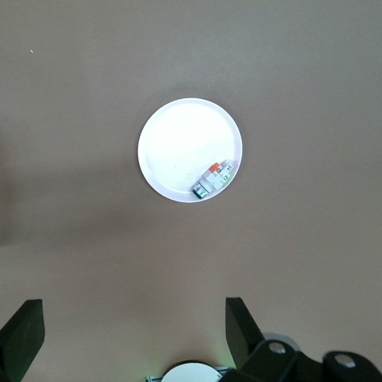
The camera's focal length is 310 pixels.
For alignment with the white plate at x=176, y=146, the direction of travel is right.
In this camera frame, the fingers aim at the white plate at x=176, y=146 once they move up.
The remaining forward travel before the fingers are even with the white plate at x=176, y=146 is 0.409 m.
